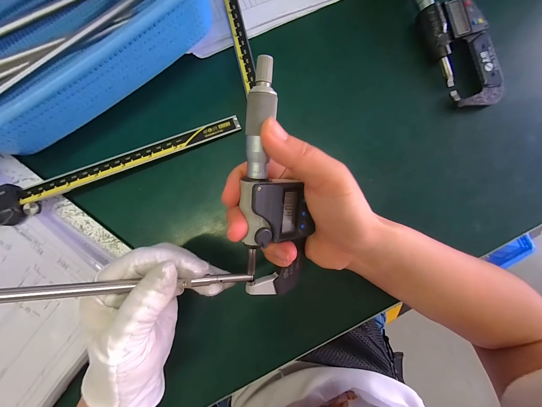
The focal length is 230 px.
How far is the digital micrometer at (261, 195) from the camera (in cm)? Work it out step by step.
Edge pixels: (261, 54), (280, 295)
Physical size ≈ 16.1 cm
Size in the image = √((280 - 261)² + (295 - 54)²) = 242 px
Depth = focal length × physical size / size in the image = 230 × 16.1 / 242 = 15.3 cm
